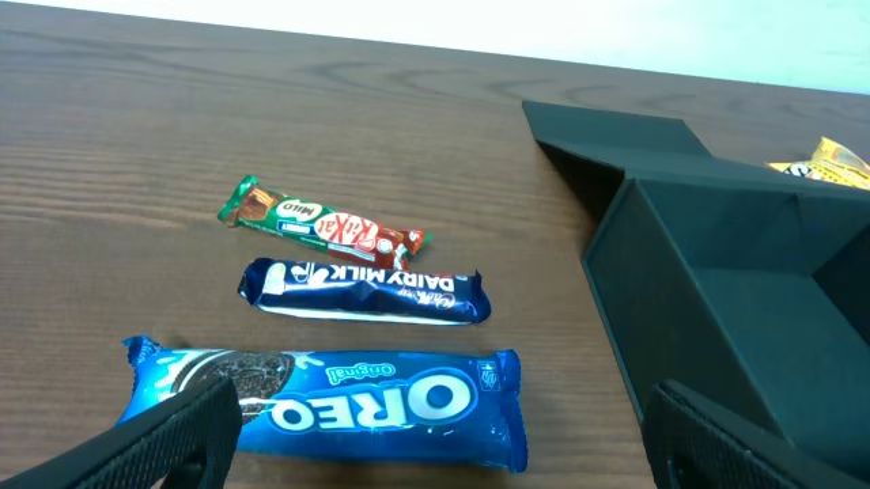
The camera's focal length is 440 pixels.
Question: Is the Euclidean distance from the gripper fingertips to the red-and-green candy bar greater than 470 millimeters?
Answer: no

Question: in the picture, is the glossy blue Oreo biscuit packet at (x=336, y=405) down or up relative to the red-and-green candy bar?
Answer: down

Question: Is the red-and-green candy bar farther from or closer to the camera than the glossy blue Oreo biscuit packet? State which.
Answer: farther

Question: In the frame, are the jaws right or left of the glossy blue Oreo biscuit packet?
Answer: right

